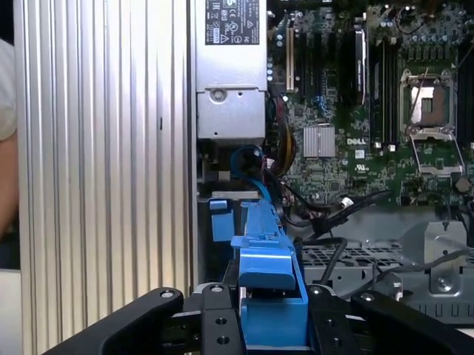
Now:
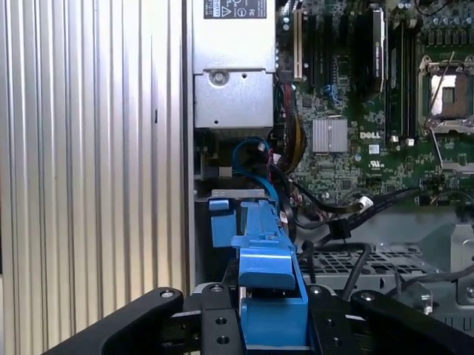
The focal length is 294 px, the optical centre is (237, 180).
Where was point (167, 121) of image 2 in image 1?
[171, 128]
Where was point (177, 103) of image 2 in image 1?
[180, 111]
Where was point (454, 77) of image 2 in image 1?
[432, 88]
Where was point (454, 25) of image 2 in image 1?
[432, 42]
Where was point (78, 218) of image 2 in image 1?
[90, 217]
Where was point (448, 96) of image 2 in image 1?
[427, 106]
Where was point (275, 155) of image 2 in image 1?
[268, 160]
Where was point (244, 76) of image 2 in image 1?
[240, 94]
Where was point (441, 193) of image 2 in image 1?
[421, 194]
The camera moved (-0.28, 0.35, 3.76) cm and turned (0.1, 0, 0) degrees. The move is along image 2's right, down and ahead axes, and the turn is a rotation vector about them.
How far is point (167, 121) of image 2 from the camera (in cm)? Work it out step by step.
Same point in image 1: (171, 128)
Lens distortion: small
Corrected for the turn = (171, 128) rotated by (-0.1, 0, 0) degrees = (171, 129)
Shift in y = 129 - 121 = 8 px, too small to triangulate
Depth ≈ 39.7 cm
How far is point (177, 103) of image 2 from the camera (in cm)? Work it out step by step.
Same point in image 1: (180, 111)
Lens distortion: small
Corrected for the turn = (180, 111) rotated by (-0.1, 0, 0) degrees = (180, 112)
Shift in y = 112 - 103 = 9 px, too small to triangulate
Depth ≈ 39.7 cm
